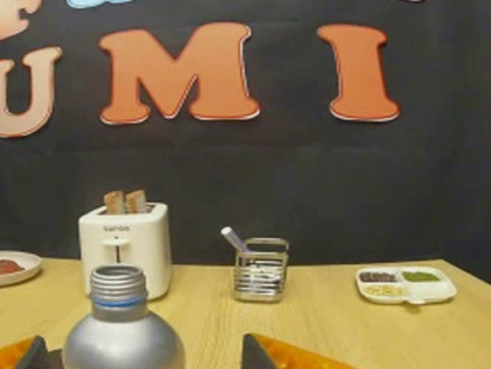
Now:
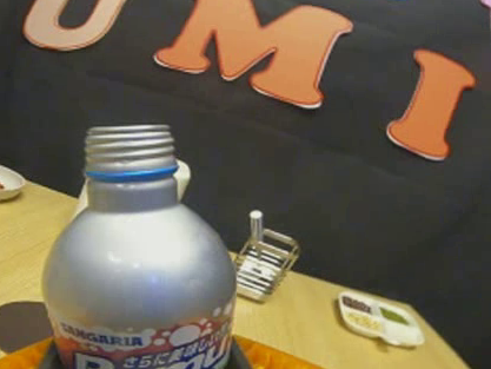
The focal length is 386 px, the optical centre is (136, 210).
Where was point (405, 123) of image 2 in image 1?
[344, 98]
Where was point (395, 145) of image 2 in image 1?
[345, 121]
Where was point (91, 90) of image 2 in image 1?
[64, 164]
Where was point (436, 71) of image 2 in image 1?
[345, 40]
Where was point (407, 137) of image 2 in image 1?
[353, 109]
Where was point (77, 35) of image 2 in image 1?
[29, 118]
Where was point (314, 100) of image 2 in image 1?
[253, 109]
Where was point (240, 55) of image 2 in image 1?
[171, 92]
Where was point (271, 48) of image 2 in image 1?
[193, 76]
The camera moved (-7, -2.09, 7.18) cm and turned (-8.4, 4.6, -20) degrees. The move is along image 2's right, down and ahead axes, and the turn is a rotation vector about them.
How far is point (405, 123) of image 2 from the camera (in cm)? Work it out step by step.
Match in image 1: (344, 98)
Lens distortion: too large to triangulate
Depth ~ 62.6 cm
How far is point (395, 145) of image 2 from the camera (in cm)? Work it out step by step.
Match in image 1: (345, 121)
Lens distortion: too large to triangulate
Depth ~ 64.4 cm
